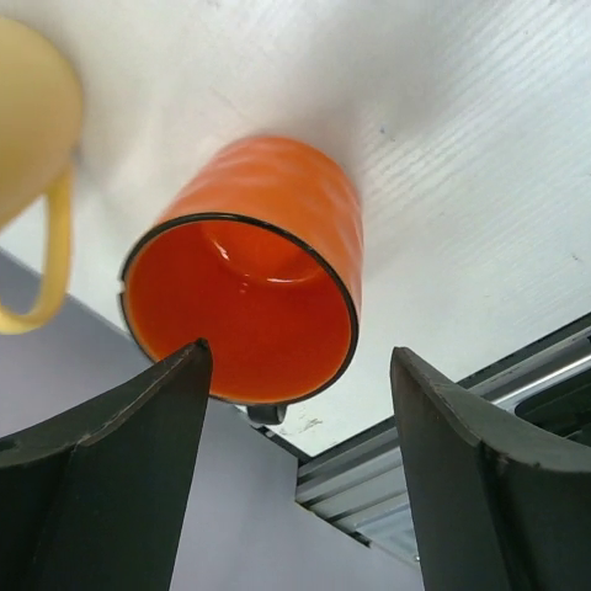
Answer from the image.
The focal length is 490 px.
> On the horizontal interval spanning the centers of the orange mug located at [249, 264] and the yellow mug located at [0, 89], which end, left or right, is the orange mug located at [249, 264] at?
right
> Which edge of the image, right or left, should be trimmed inward to remove the orange mug located at [249, 264] while keeping the yellow mug located at [0, 89]?
right
> Suppose a depth-based mist overlay is applied to the picture. Which of the orange mug located at [249, 264] or the yellow mug located at [0, 89] would be hidden less by the mist?
the yellow mug
> If the items were listed from top to bottom as they appear in the image, would the orange mug located at [249, 264] come after the yellow mug located at [0, 89]?
yes
